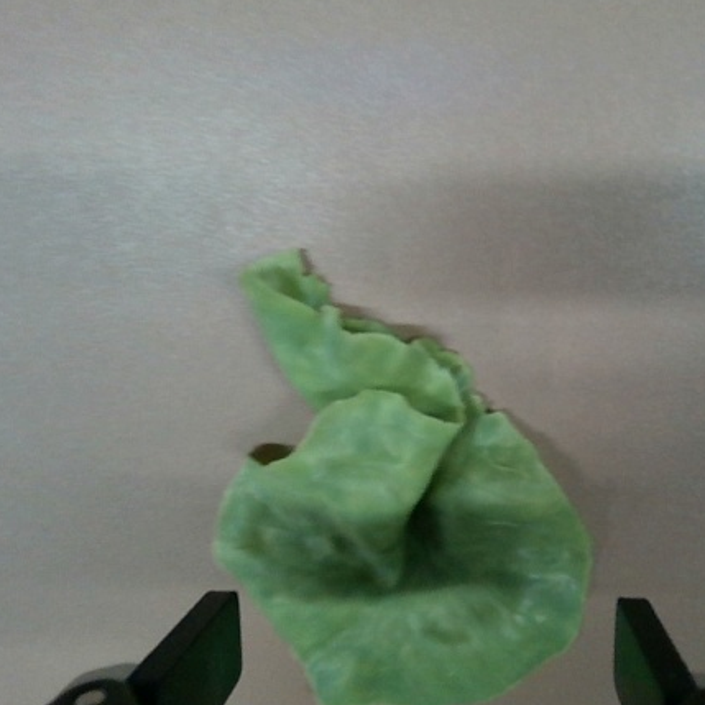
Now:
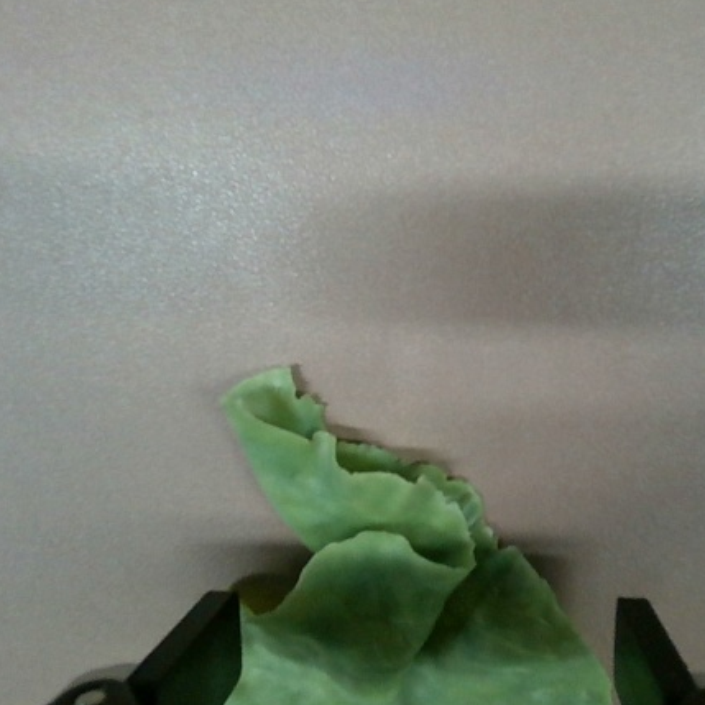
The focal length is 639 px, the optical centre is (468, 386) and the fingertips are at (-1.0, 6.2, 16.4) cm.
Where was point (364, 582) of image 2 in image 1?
[366, 435]
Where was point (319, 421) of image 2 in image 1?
[325, 298]
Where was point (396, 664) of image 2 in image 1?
[397, 512]
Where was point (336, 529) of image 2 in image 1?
[340, 393]
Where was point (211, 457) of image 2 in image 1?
[229, 334]
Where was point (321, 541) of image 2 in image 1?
[327, 402]
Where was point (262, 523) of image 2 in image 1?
[276, 402]
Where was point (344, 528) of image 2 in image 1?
[348, 391]
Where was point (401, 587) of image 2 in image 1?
[399, 439]
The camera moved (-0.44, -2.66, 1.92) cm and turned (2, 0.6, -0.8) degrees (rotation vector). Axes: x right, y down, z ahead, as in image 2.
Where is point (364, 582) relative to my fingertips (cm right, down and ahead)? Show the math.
Same point in image 1: (366, 435)
Lens distortion: small
Without the rotation = (366, 435) rotated by (-2, -0.6, 0.8) degrees = (358, 456)
Shift in y = 456 − 582 = -126 px
Pixels from centre = 456 − 386 = 70 px
Depth = (focal length × move down − pixels from centre × move ahead) ÷ shift = (639 × (-2.66) − 70 × 1.92) ÷ (-126) = (-1699.74 − 134.4) ÷ (-126) = -1834.14 ÷ (-126) = 14.6 cm
Right of the camera = (x − centre x) × depth ÷ focal length = (364 − 468) × 14.6 ÷ 639 = -2.4 cm
Down from the camera = (y − centre y) × depth ÷ focal length = (582 − 386) × 14.6 ÷ 639 = 4.5 cm
Offset = (right, down, depth) − fingertips = (-2.4, 4.5, 14.6) − (-1.0, 6.2, 16.4) = (-1.4, -1.7, -1.8) cm
If I closed now, would that point be between the fingertips? no
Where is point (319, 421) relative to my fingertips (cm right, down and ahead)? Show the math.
Same point in image 1: (325, 298)
Lens distortion: small
Without the rotation = (325, 298) rotated by (-2, -0.6, 0.8) degrees = (320, 318)
Shift in y = 318 − 421 = -103 px
Pixels from centre = 318 − 386 = -68 px
Depth = (focal length × move down − pixels from centre × move ahead) ÷ shift = (639 × (-2.66) − (-68) × 1.92) ÷ (-103) = (-1699.74 − (-130.56)) ÷ (-103) = -1569.18 ÷ (-103) = 15.2 cm
Right of the camera = (x − centre x) × depth ÷ focal length = (319 − 468) × 15.2 ÷ 639 = -3.5 cm
Down from the camera = (y − centre y) × depth ÷ focal length = (421 − 386) × 15.2 ÷ 639 = 0.8 cm
Offset = (right, down, depth) − fingertips = (-3.5, 0.8, 15.2) − (-1.0, 6.2, 16.4) = (-2.5, -5.4, -1.2) cm
If I closed now, would that point be between the fingertips? no
